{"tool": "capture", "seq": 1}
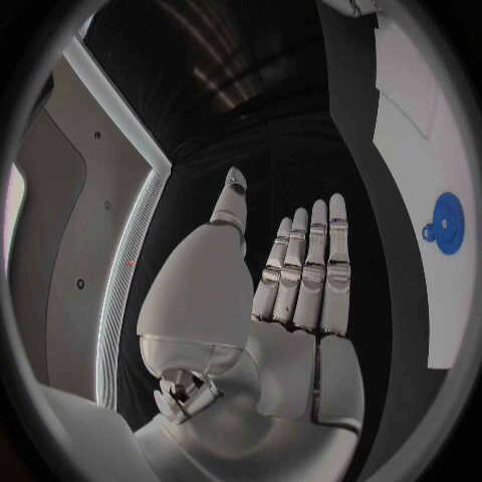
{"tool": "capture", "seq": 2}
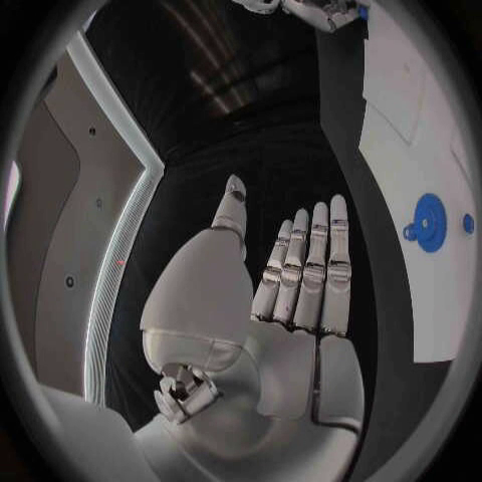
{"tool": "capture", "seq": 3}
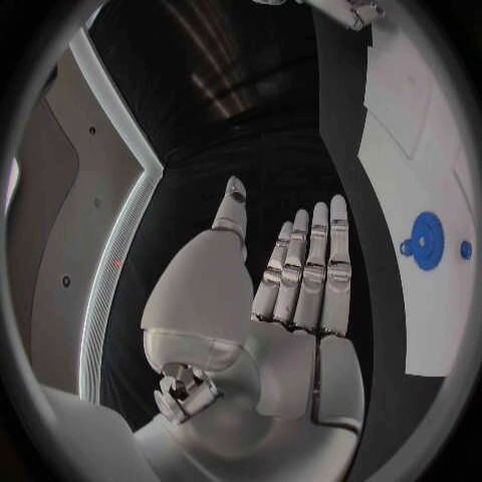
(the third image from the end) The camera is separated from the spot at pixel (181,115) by 41.6 inches.
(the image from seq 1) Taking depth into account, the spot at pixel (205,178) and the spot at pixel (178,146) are 27.1 inches apart.
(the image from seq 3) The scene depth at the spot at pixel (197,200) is 41.3 inches.
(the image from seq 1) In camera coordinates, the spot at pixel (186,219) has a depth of 41.9 inches.
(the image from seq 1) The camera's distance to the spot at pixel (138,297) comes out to 42.7 inches.
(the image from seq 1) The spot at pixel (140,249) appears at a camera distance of 50.7 inches.
